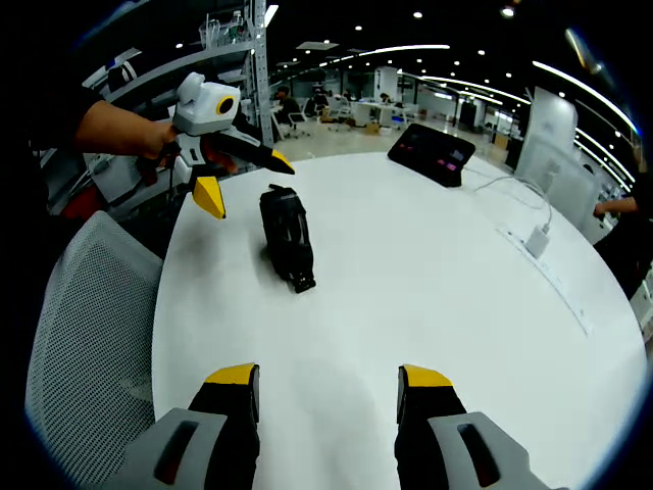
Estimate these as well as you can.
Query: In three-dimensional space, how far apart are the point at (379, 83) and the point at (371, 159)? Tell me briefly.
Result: About 5.156 metres, straight-line.
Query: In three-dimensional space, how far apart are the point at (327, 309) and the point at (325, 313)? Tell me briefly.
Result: About 0.005 metres, straight-line.
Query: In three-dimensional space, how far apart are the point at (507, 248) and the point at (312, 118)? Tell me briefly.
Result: About 4.930 metres, straight-line.
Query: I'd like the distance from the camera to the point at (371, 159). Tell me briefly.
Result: 0.531 metres.
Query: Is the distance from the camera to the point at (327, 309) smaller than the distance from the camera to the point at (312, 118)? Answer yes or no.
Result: Yes.
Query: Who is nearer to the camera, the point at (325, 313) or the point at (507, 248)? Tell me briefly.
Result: The point at (325, 313), I think.
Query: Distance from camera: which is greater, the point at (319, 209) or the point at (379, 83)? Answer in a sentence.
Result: The point at (379, 83) is farther.
